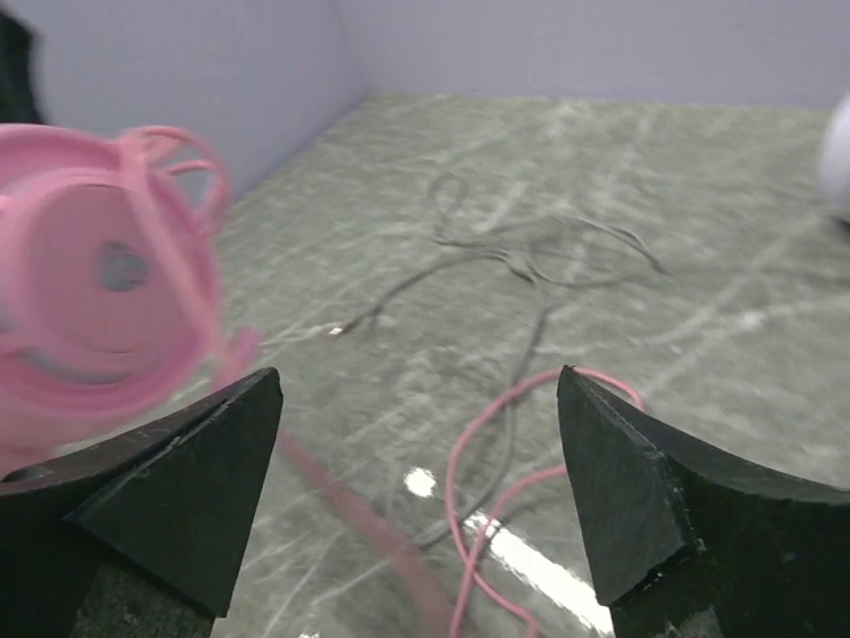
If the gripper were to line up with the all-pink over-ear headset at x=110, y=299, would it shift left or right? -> left
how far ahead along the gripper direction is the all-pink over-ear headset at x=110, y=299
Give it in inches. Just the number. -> 1.0
